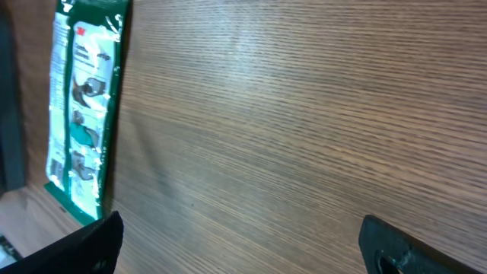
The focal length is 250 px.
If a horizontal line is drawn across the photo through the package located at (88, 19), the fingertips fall below it.
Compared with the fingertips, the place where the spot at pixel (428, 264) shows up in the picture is lower.
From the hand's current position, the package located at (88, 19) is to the left.
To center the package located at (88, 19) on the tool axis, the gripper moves 16 cm left and 8 cm up.
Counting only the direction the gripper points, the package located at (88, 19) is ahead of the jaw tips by 21 cm.
